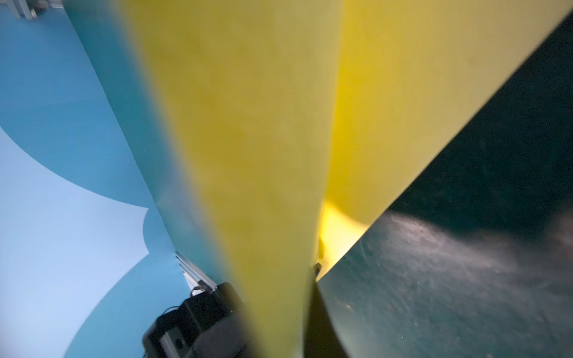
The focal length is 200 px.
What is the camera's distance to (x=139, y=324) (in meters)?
0.60

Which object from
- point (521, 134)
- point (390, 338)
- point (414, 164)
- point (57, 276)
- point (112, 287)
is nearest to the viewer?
point (521, 134)

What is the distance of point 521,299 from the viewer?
0.252ft

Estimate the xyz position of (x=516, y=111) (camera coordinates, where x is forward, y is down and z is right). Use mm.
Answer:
(61, -16, 70)

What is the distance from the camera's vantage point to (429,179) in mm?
83

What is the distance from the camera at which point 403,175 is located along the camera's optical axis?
87 mm

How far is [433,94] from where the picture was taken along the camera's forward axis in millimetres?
71

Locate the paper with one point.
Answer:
(248, 139)

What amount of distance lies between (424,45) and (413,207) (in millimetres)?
61

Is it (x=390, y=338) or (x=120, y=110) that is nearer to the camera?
(x=390, y=338)

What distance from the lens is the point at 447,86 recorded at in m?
0.07

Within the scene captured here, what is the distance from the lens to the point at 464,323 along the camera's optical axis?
94 mm

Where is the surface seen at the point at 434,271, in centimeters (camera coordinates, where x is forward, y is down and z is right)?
(9.5, 4.7, 7.0)

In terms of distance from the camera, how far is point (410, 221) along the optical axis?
9.4 cm

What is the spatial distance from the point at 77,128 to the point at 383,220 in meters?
0.73

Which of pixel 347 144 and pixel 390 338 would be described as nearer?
pixel 347 144

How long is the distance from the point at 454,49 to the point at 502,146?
3.4 centimetres

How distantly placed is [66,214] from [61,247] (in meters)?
0.07
